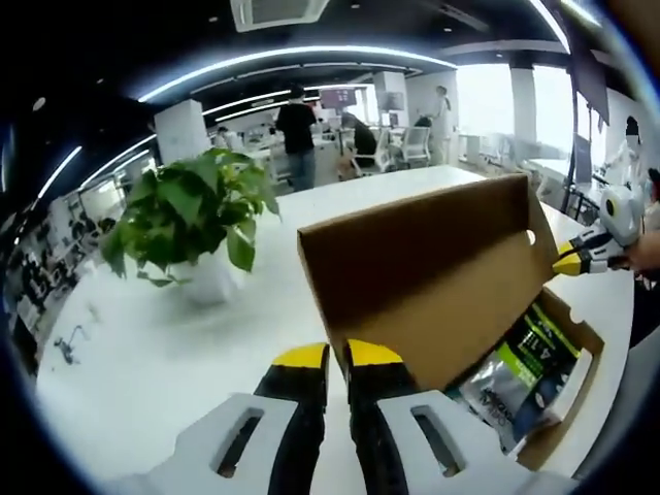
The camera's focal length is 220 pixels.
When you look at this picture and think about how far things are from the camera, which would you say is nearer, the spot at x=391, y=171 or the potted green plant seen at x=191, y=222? potted green plant seen at x=191, y=222
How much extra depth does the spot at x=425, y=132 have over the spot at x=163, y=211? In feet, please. 8.3
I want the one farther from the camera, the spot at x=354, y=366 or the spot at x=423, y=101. spot at x=423, y=101
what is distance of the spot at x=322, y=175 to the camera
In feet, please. 9.7
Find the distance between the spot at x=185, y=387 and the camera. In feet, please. 0.7
